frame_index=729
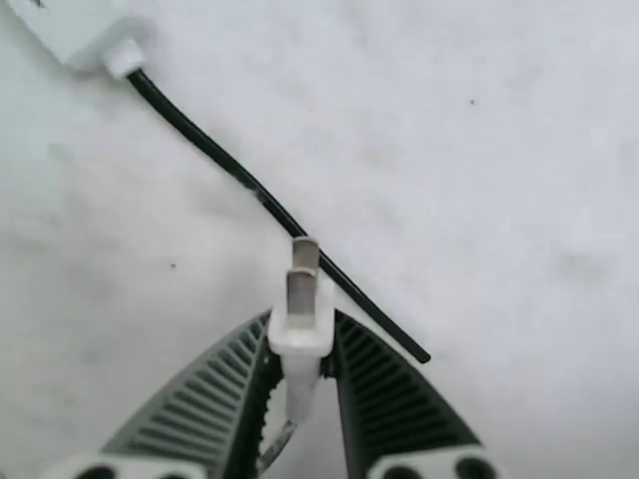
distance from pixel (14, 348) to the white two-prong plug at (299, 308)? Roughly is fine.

Roughly 12 cm

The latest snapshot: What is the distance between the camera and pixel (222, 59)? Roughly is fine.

Roughly 12 cm

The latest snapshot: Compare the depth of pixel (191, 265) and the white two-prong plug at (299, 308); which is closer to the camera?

The white two-prong plug at (299, 308)

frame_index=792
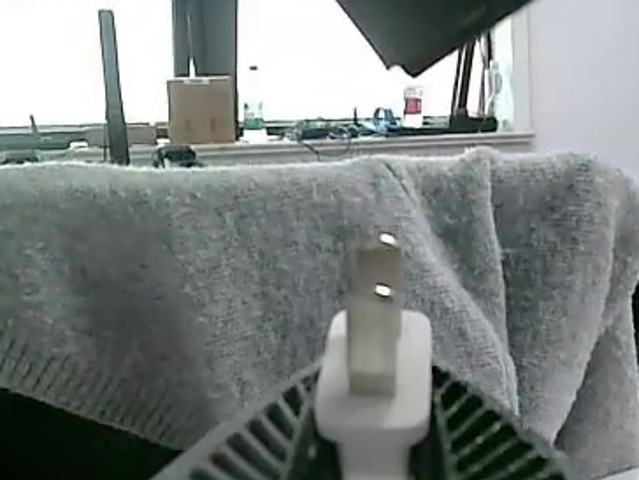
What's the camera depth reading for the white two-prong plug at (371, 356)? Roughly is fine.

Roughly 11 cm

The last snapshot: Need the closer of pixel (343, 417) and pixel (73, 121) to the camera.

Pixel (343, 417)

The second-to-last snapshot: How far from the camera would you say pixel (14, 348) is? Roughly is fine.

Roughly 17 cm

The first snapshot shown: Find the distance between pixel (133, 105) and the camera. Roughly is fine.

Roughly 13 cm

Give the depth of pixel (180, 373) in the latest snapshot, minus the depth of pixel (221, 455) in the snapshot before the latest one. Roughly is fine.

30 cm

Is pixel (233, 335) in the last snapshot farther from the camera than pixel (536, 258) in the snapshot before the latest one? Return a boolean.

True

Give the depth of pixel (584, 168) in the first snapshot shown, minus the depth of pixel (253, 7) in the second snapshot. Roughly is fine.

-211 cm

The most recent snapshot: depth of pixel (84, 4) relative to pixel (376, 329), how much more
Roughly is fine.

Roughly 201 cm

